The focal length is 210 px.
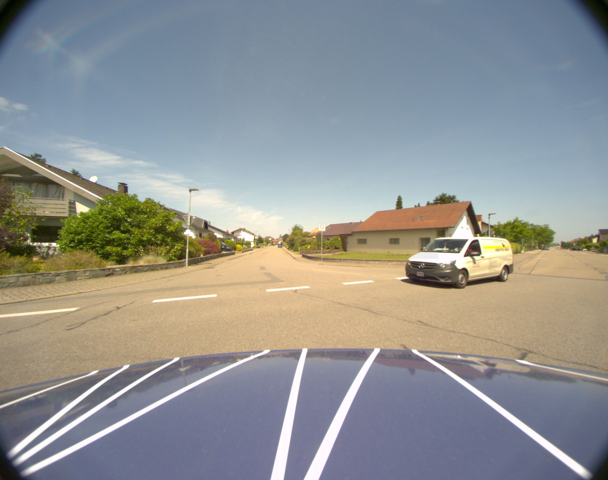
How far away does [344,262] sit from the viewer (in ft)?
56.5

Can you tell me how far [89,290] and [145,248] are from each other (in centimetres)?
673

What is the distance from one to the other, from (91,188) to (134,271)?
13.4 metres

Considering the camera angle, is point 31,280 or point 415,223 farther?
point 415,223

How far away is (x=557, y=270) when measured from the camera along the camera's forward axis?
14.4 m

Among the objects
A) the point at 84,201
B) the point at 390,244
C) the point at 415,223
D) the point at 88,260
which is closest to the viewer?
the point at 88,260

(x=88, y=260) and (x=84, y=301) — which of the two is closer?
(x=84, y=301)

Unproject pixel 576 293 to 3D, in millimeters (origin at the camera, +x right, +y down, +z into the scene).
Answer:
(9203, 1736, 7235)

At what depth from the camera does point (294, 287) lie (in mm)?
8006

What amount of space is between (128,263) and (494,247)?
18.8m

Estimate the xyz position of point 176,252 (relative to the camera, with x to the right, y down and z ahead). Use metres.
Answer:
(-8.97, 0.67, 14.90)

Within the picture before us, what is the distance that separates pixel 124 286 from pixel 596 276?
2338 centimetres

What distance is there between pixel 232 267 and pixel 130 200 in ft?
27.1

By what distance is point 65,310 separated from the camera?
17.6 ft

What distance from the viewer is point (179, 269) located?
13.0 metres

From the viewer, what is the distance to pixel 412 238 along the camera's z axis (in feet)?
99.8

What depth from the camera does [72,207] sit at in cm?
1568

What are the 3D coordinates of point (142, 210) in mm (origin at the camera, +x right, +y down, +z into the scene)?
(-10866, -2113, 14306)

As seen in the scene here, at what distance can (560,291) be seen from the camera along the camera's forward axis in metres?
7.57

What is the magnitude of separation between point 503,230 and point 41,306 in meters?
59.9

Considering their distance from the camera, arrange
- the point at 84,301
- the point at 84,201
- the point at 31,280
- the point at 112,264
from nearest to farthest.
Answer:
the point at 84,301 → the point at 31,280 → the point at 112,264 → the point at 84,201

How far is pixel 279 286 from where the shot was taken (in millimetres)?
8106

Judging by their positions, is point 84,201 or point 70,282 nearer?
point 70,282
